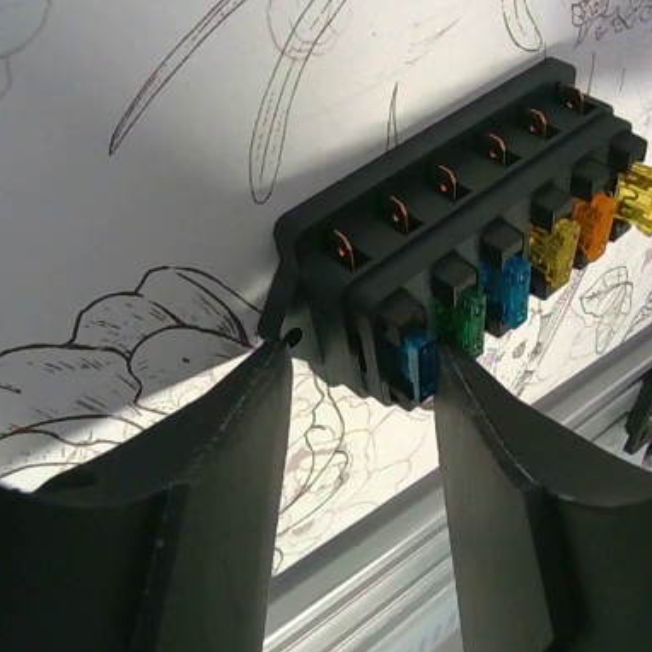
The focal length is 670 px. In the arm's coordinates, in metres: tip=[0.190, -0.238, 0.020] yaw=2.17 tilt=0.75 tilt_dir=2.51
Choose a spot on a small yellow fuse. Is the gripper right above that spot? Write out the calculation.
Small yellow fuse: pixel (646, 186)
Going straight down, the gripper lands at: (339, 355)
Gap right in the image ~ 0.084 m
Gap up in the image ~ 0.022 m
Image right, in the arm's axes = (cos(yaw), sin(yaw)) = (cos(2.17), sin(2.17)) = (-0.564, 0.826)
Image up, in the arm's axes = (-sin(yaw), cos(yaw)) = (-0.826, -0.564)
Move = gap right * image right + gap up * image up = 0.084 * (-0.564, 0.826) + 0.022 * (-0.826, -0.564) = (-0.066, 0.057) m
Target = tip + move = (0.190, -0.238) + (-0.066, 0.057) = (0.124, -0.181) m
Distance to move = sqrt((-0.066)**2 + 0.057**2) = 0.087 m
Lined up (within 0.02 m)? 0.087 >= 0.02, so no
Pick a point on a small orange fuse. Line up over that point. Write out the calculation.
Small orange fuse: pixel (593, 214)
Going straight down, the gripper lands at: (339, 355)
Gap right in the image ~ 0.068 m
Gap up in the image ~ 0.018 m
Image right, in the arm's axes = (cos(yaw), sin(yaw)) = (cos(2.17), sin(2.17)) = (-0.564, 0.826)
Image up, in the arm's axes = (-sin(yaw), cos(yaw)) = (-0.826, -0.564)
Move = gap right * image right + gap up * image up = 0.068 * (-0.564, 0.826) + 0.018 * (-0.826, -0.564) = (-0.053, 0.046) m
Target = tip + move = (0.190, -0.238) + (-0.053, 0.046) = (0.137, -0.192) m
Distance to move = sqrt((-0.053)**2 + 0.046**2) = 0.070 m
Lined up before moving (within 0.02 m)? 0.070 >= 0.02, so no
